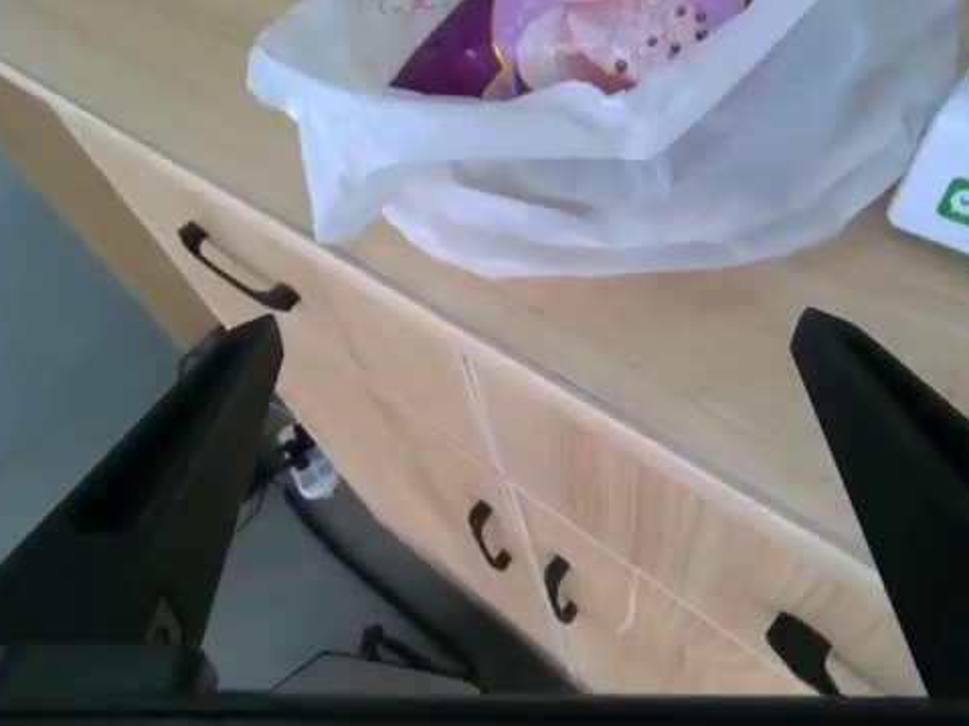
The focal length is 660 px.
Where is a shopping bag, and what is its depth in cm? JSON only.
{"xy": [660, 162], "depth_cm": 22.1}
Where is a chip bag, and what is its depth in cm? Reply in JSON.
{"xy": [537, 39], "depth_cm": 21.3}
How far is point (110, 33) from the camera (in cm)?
52.6
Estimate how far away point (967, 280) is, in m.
0.249
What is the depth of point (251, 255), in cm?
40.4
